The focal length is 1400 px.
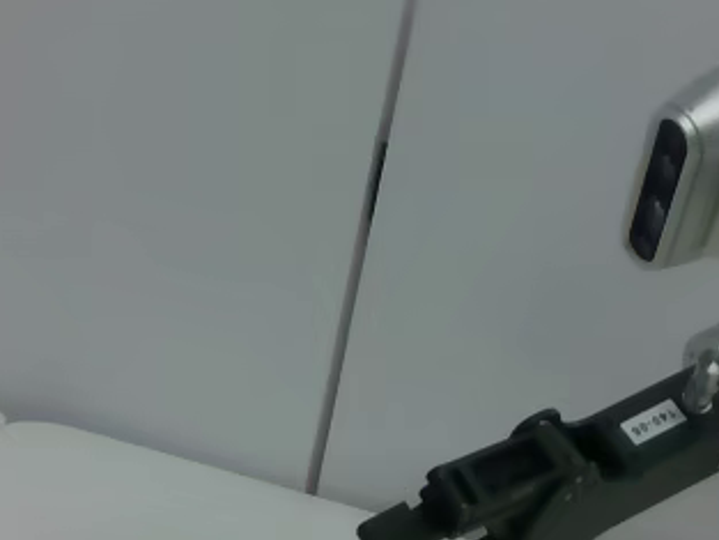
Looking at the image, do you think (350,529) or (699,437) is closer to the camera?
(699,437)

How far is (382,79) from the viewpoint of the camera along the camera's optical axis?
78.4cm

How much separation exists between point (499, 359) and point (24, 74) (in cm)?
33.1

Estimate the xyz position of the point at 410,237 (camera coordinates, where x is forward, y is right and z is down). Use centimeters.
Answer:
(78.5, 2.8, -1.8)

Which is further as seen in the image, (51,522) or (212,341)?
(212,341)

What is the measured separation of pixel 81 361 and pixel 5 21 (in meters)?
0.211

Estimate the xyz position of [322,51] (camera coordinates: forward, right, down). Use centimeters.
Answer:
(79.2, -2.1, -12.3)

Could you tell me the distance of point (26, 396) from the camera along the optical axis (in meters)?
0.842

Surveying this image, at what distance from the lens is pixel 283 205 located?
80.1 centimetres

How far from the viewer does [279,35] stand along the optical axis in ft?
2.615

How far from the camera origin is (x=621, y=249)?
75.9 cm

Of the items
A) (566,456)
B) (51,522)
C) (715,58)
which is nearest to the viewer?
(566,456)

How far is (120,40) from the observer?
0.820 metres

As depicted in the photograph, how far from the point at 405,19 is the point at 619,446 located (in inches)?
12.81

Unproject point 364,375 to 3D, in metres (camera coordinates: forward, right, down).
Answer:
(0.794, 0.003, 0.060)

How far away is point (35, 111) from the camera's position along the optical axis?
834 millimetres

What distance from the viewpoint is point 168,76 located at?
2.670 ft

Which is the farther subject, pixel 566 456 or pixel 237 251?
pixel 237 251

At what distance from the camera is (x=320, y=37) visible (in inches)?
31.18

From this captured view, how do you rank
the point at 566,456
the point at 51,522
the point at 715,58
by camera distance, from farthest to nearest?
the point at 715,58, the point at 51,522, the point at 566,456

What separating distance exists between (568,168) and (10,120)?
13.12 inches

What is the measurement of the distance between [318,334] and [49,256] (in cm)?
17.5

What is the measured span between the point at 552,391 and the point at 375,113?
0.594ft
